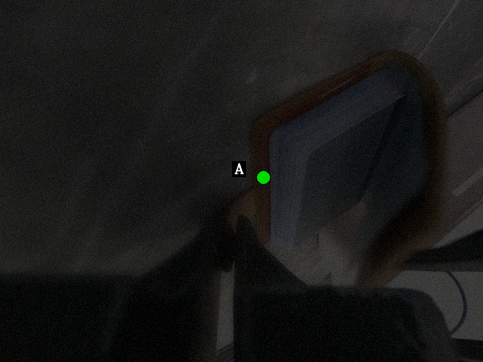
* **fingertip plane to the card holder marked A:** 0.7 centimeters
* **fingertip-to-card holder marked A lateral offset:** right 1.4 centimeters
